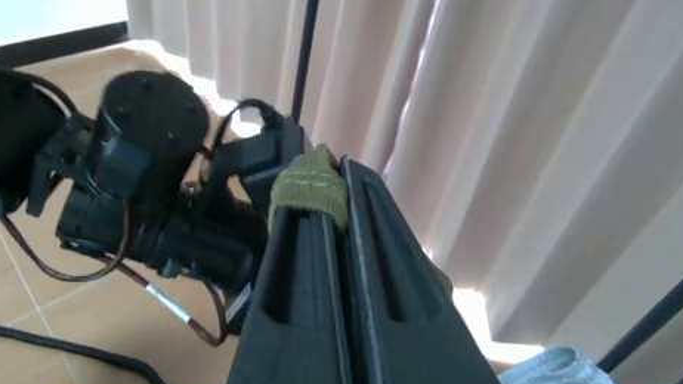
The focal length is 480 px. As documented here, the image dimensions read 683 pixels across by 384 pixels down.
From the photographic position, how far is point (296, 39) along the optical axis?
1235 mm

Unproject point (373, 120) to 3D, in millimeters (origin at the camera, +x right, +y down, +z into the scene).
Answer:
(76, -176, 1197)

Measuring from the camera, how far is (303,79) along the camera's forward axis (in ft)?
3.294

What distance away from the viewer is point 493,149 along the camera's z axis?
934 mm

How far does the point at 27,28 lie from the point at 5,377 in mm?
1407

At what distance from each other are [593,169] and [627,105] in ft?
0.373

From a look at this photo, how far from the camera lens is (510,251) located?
3.423 feet

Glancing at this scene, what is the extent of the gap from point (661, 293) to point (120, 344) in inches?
40.02

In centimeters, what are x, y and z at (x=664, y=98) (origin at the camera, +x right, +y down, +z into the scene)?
(43.9, -12.8, 69.7)

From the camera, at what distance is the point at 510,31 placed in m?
0.857

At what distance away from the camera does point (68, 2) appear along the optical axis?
1760 mm

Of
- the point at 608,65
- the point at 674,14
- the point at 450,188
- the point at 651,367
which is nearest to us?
the point at 674,14

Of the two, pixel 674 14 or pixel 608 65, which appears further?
pixel 608 65

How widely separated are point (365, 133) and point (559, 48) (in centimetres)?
54.6

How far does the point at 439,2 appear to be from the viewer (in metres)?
0.888

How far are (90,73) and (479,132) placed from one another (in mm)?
1483

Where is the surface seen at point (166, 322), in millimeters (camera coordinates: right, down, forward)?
(-385, 288, 1032)

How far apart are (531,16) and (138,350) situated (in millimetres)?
970

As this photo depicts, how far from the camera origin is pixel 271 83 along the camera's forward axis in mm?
1468

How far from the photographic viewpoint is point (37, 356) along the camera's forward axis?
0.931m

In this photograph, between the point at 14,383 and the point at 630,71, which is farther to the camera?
the point at 14,383

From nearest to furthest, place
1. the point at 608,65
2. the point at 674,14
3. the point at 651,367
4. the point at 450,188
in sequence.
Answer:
1. the point at 674,14
2. the point at 608,65
3. the point at 651,367
4. the point at 450,188

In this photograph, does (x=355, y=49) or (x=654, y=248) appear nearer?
(x=654, y=248)
